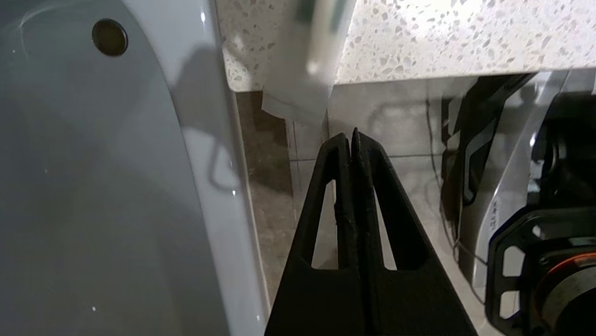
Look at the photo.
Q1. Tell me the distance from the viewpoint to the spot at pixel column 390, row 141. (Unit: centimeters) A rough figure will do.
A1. 114

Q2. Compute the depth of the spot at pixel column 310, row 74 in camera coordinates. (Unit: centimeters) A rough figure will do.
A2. 24

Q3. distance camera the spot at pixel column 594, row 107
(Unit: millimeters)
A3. 826

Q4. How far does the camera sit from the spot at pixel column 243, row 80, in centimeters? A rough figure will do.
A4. 25

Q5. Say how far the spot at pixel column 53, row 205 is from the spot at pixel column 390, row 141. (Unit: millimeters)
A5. 932

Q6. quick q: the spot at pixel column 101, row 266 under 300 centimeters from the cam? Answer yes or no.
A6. Yes.

